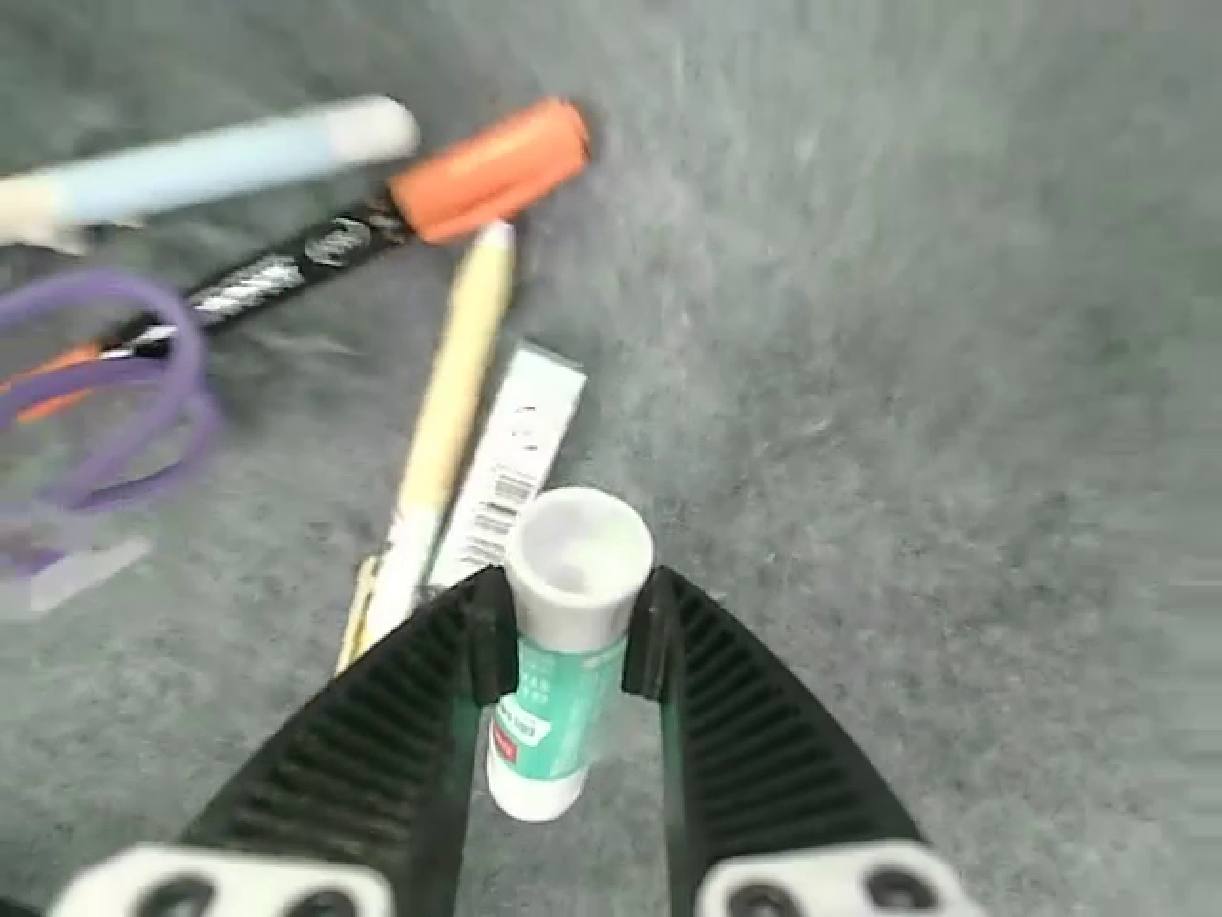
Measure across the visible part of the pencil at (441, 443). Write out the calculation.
Actual size ≈ 1.2 cm
Edges: (413, 435), (464, 450)
Apparent size = sqrt((464 - 413)^2 + (450 - 435)^2) = 53 px
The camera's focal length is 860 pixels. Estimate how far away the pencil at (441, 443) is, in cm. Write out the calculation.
Distance = focal length * actual size / apparent size = 860 * 1.2 / 53 = 19.5 cm
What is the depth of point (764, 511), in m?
0.215
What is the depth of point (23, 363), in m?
0.193
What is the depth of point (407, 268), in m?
0.192
